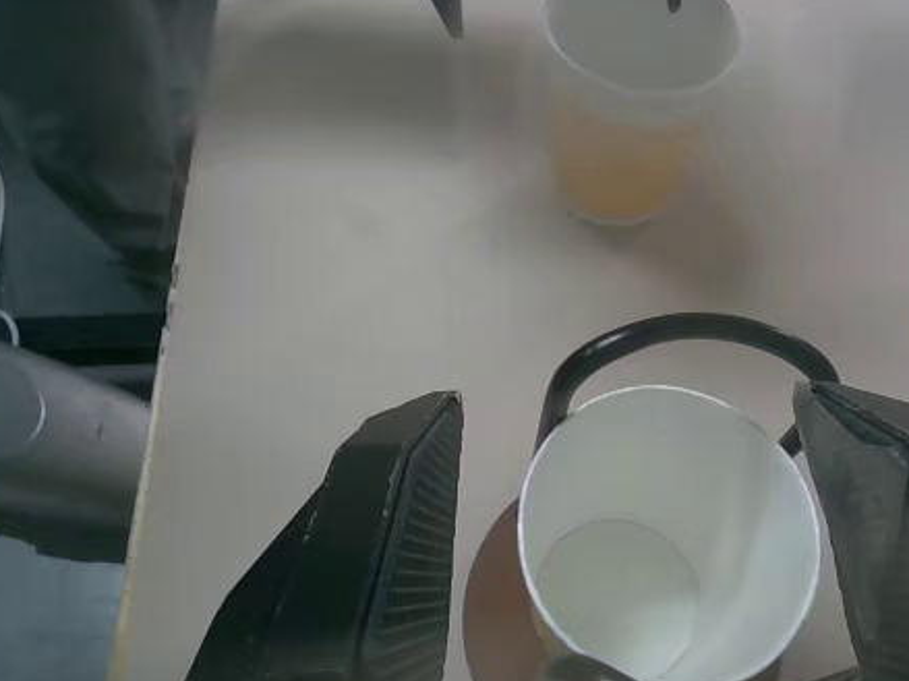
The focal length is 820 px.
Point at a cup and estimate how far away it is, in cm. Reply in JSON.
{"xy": [638, 67], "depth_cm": 30.6}
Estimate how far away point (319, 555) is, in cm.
6.7
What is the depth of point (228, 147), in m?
0.353
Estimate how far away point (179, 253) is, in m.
0.325
